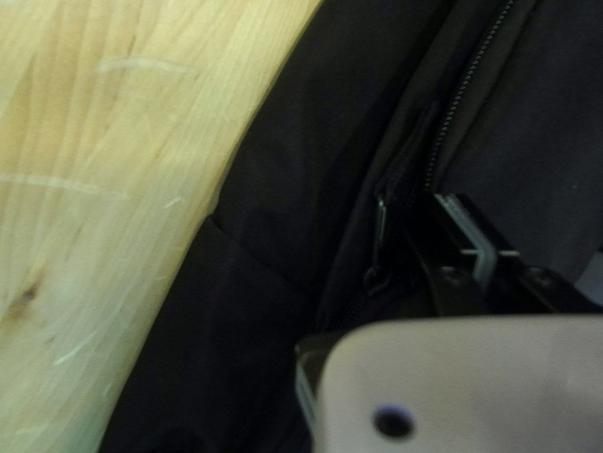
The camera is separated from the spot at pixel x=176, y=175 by 17.5 cm.
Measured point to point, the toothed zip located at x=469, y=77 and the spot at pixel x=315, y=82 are 6.3 cm apart.
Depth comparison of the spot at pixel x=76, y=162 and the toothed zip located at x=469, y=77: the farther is the toothed zip located at x=469, y=77.
